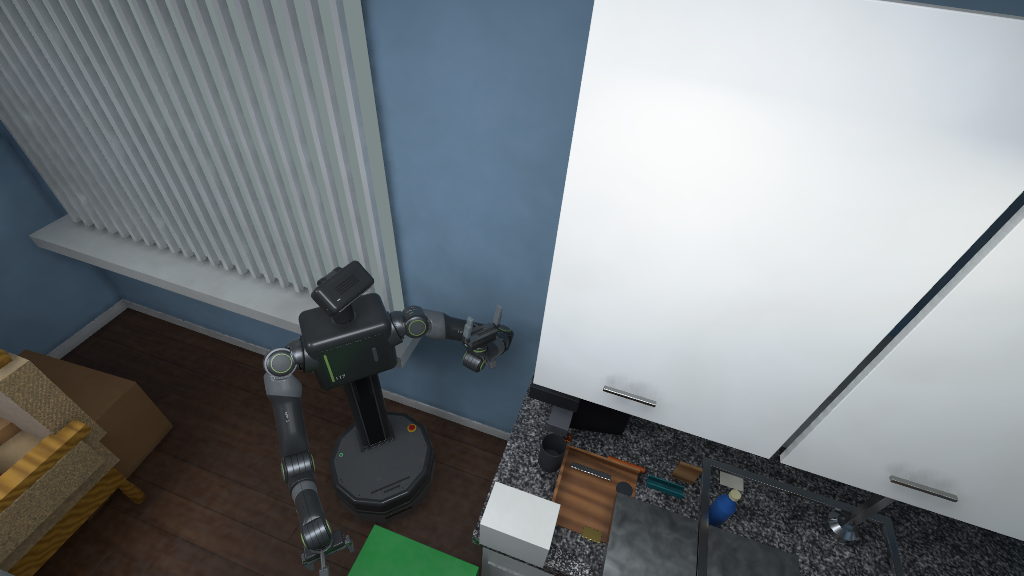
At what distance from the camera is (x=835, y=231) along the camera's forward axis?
699 mm

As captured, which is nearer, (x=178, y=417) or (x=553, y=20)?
(x=553, y=20)

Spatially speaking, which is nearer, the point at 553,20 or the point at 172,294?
the point at 553,20

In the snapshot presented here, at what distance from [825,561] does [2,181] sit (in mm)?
4188

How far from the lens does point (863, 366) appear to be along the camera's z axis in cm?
131.2

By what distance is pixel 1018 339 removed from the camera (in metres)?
0.715

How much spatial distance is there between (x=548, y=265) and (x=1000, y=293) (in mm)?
1278

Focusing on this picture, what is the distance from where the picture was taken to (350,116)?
61.95 inches

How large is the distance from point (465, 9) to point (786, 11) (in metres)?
0.991

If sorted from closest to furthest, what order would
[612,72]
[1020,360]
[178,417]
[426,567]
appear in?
1. [612,72]
2. [1020,360]
3. [426,567]
4. [178,417]

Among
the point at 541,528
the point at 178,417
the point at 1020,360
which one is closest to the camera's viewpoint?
the point at 1020,360

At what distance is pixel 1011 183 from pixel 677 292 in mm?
446

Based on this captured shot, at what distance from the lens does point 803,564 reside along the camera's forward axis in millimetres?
1576

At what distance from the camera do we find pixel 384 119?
64.29 inches

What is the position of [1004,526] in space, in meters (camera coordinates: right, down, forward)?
(1.030, 0.499, 0.984)

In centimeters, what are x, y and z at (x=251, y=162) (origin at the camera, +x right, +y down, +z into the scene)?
(-103.8, -50.0, 187.5)

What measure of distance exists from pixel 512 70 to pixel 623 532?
1502mm

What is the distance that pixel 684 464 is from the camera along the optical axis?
5.537 feet

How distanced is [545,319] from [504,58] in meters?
0.810

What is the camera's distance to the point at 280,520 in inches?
95.19

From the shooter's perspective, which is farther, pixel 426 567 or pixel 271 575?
pixel 271 575

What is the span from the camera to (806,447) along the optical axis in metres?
1.025

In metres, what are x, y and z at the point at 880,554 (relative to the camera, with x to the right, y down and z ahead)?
(1.263, 0.914, 1.613)
